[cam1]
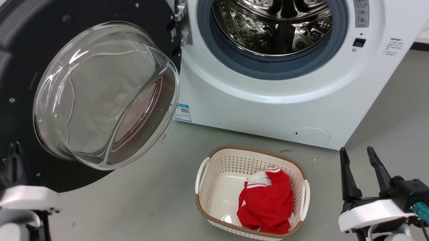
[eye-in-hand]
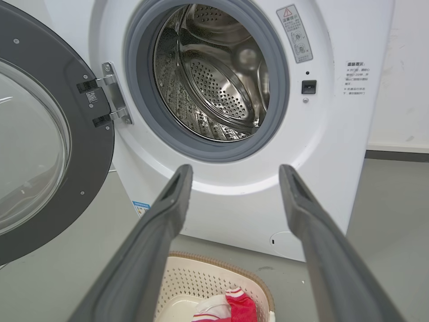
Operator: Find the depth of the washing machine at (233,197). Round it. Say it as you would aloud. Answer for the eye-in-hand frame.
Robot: Fifty-three centimetres
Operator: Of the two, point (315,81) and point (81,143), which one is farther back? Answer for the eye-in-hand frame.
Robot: Point (81,143)
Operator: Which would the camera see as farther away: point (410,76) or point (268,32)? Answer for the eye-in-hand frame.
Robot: Point (410,76)
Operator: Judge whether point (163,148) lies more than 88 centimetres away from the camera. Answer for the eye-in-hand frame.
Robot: No
